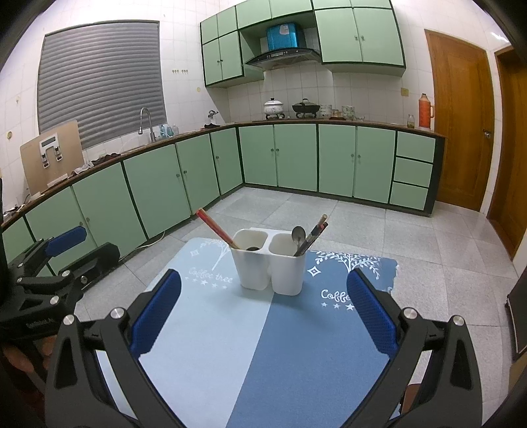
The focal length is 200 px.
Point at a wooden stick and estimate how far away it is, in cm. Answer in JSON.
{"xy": [200, 213], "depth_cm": 34.6}
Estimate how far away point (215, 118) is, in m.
2.538
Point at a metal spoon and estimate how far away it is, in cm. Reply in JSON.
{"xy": [299, 233], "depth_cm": 39.9}
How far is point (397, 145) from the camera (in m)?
1.380
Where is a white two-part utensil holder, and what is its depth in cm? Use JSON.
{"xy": [275, 265], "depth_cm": 37.9}
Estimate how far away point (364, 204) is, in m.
1.811
